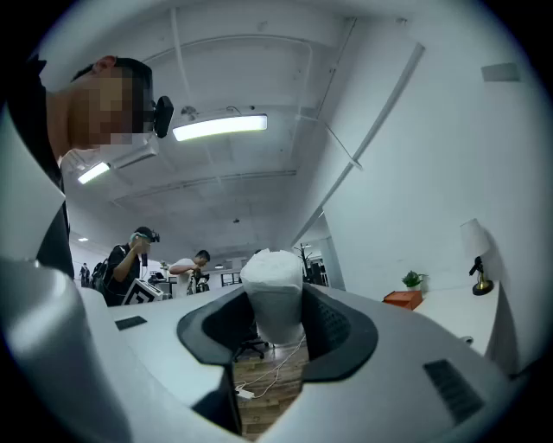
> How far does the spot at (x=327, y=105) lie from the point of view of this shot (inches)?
53.7 in
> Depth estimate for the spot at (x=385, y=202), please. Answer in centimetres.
96.4 cm
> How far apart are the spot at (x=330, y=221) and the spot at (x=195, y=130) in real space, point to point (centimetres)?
230.4 cm
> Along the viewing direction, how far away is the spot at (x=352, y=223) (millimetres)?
1478 mm
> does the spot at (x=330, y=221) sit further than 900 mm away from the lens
yes
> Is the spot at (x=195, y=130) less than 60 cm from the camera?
no
